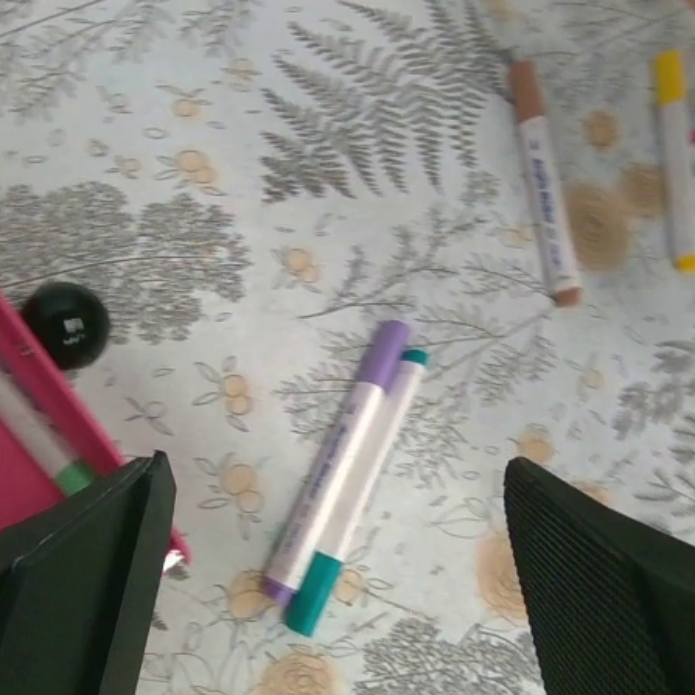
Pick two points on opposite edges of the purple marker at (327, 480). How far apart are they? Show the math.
True span ≈ 12.1 cm
Edge pixels: (272, 598), (402, 324)
Span in the image = sqrt((402 - 272)^2 + (598 - 324)^2) = 303 px
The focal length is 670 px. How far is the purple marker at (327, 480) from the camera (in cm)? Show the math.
Depth = focal length * true span / span in the image = 670 * 12.1 / 303 = 26.8 cm
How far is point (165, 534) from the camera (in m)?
0.144
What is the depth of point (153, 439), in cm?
25.5
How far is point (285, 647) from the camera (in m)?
0.255
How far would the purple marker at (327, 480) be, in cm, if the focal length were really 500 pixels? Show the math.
Depth = focal length * true span / span in the image = 500 * 12.1 / 303 = 20.0 cm
